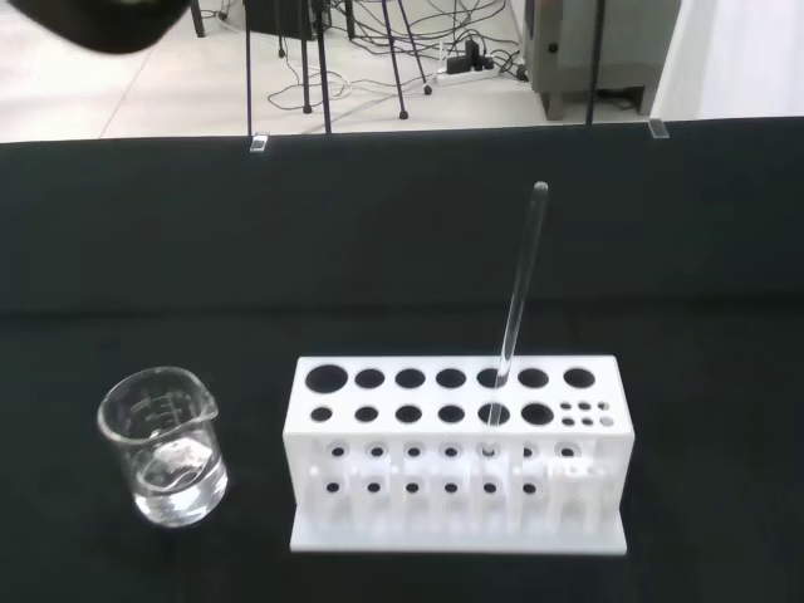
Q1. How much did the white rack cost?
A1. Can't tell from the photo.

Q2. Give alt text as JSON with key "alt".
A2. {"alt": "A glass beaker of clear liquid beside a white test tube rack holding a thin clear rod, on a black surface"}

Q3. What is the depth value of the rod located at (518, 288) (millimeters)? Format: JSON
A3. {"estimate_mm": 472}

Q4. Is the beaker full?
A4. No, the beaker is only partly filled with clear liquid.

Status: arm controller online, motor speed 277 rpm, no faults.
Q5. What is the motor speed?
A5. 277 rpm

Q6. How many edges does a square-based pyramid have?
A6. Eight edges

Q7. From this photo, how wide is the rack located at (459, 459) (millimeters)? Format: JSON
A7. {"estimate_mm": 134}

